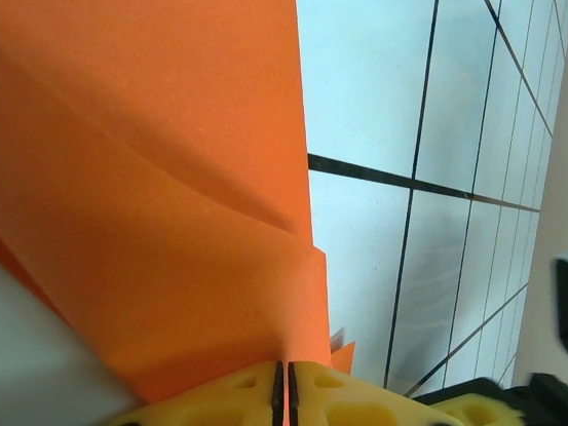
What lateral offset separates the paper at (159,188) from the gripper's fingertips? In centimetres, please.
left by 2.1
